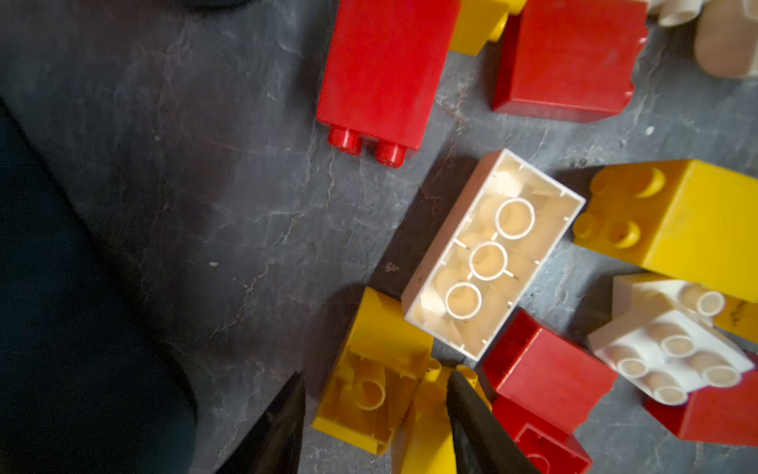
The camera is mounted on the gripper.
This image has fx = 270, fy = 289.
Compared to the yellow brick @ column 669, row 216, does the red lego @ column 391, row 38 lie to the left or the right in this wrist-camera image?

Left.

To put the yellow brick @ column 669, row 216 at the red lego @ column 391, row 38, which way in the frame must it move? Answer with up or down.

Up.

